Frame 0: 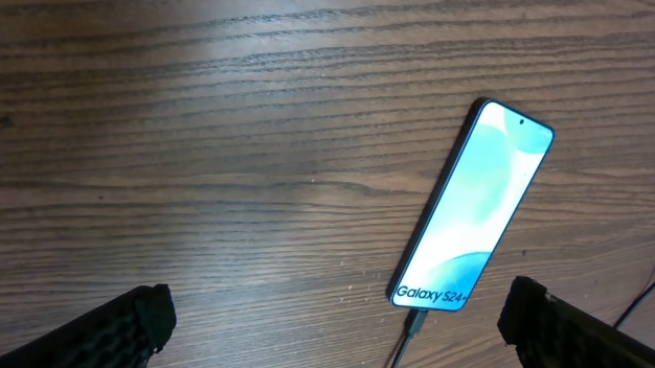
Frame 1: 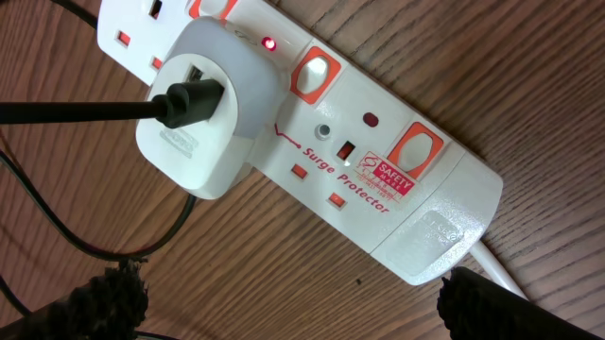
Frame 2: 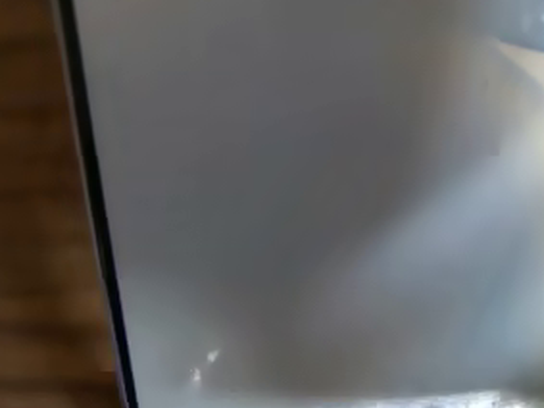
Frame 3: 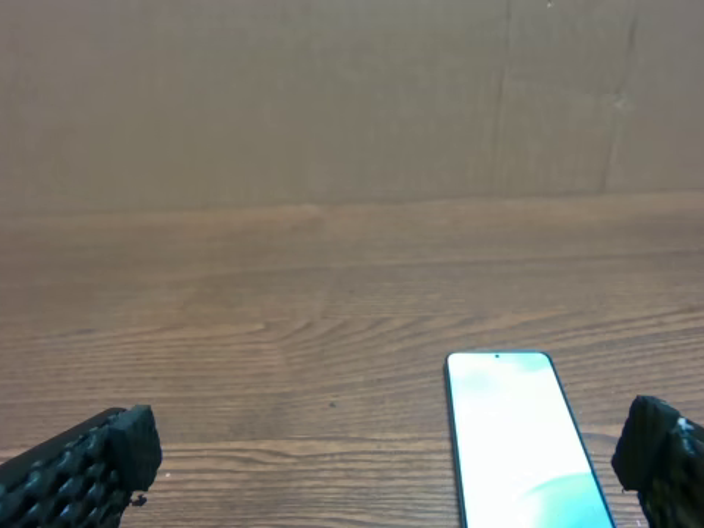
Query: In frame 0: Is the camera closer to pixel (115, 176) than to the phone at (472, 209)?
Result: yes
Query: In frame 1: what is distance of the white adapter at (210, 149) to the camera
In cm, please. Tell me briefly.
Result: Estimated at 11.2 centimeters.
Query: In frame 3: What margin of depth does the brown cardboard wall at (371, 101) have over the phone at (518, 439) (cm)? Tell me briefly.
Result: 28.3 centimeters more distance.
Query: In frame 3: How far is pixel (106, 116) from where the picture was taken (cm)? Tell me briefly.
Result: About 58.6 centimeters.
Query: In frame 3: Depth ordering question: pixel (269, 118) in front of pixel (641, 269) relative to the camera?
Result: no
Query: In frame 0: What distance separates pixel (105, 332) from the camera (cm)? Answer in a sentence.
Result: I'd say 7.2 centimeters.
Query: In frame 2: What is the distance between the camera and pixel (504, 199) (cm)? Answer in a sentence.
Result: I'd say 6.7 centimeters.
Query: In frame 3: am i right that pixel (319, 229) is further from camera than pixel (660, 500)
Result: yes
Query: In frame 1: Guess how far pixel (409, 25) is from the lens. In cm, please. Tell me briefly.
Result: 13.6 centimeters from the camera.
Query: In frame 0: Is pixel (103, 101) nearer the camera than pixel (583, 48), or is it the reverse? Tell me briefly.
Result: Pixel (103, 101), by the look of it.
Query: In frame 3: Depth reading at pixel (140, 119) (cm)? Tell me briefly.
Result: Depth: 58.6 centimeters.
